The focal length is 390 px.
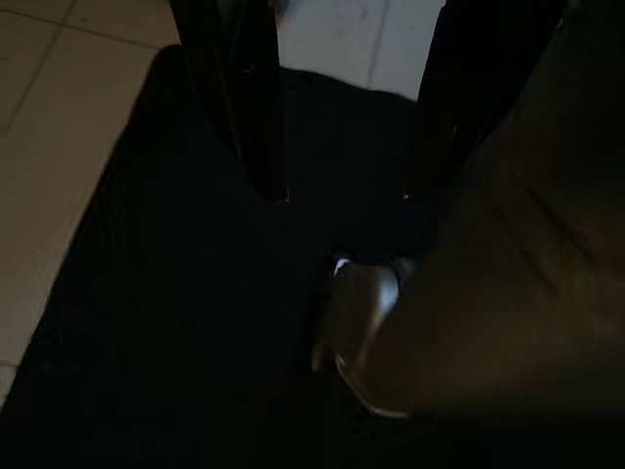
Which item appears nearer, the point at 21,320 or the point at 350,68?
the point at 21,320

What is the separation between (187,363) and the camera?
0.512 metres

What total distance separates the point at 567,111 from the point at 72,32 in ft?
2.502

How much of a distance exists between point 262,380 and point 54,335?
0.272 metres

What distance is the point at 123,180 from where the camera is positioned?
564mm

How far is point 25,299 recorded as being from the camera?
0.502 metres

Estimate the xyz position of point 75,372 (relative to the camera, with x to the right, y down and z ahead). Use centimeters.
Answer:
(-30.0, 16.6, 48.5)

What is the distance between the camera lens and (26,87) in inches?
23.16

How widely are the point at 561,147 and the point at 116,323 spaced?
1.765 feet

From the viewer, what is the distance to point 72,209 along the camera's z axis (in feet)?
1.781

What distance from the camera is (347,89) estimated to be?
2.187 feet

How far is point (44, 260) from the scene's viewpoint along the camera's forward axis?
0.519 metres

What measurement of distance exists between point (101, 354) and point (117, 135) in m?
0.320

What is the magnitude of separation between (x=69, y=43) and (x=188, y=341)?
521mm

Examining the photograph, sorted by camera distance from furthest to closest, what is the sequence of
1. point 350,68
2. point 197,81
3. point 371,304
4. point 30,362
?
point 350,68, point 30,362, point 371,304, point 197,81

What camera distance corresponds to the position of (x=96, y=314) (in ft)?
1.672

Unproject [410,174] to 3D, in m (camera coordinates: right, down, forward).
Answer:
(0.027, -0.019, 0.107)

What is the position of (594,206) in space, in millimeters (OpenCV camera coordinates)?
(78, -10, 106)

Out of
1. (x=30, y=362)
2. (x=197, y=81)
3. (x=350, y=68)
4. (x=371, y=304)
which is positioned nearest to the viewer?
(x=197, y=81)

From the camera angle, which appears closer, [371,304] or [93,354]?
[371,304]

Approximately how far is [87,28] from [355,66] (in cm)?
45.6

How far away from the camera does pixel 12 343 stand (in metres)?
0.492

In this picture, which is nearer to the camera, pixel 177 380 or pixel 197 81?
pixel 197 81
